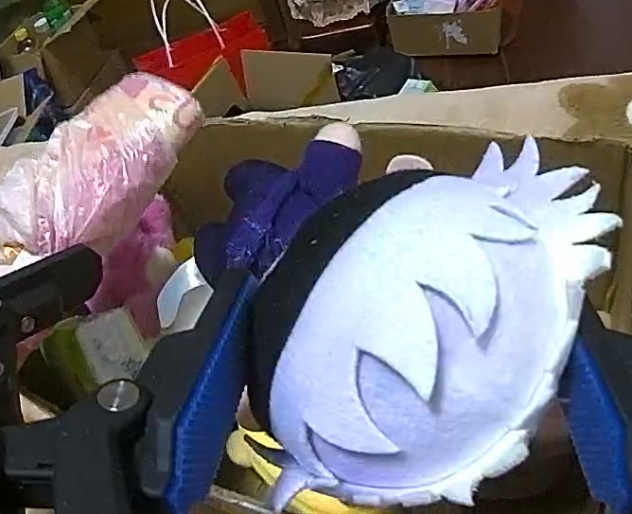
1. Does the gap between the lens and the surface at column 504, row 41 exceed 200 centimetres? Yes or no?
No
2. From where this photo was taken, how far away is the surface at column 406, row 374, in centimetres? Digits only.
8.9
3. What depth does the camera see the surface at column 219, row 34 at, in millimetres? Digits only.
855
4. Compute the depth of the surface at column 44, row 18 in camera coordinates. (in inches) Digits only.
44.7
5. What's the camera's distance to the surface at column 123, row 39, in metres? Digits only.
1.483
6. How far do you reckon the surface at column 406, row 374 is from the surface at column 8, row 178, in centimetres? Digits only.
16.4
